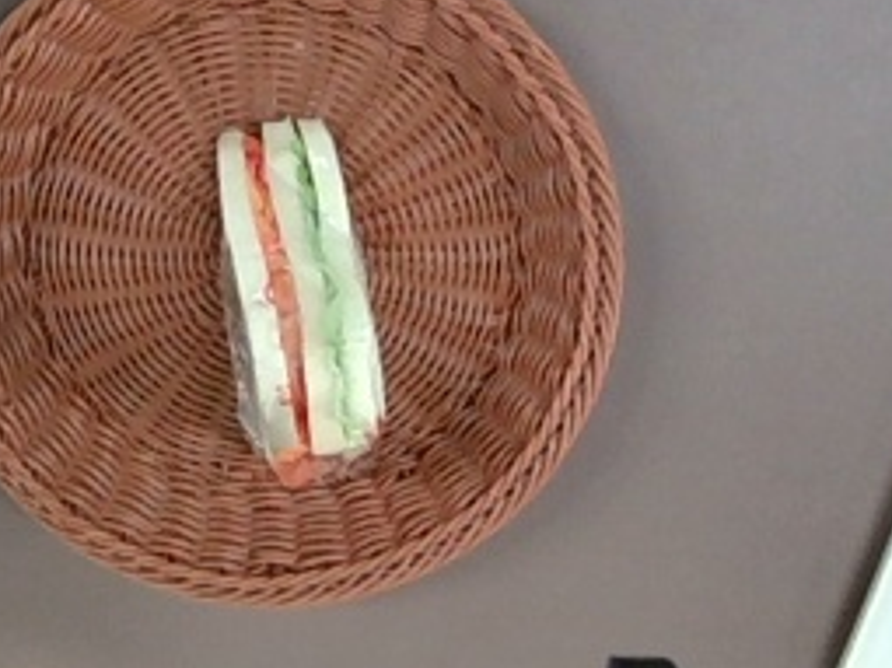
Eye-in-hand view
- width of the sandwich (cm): 5.4
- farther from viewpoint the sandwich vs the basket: basket
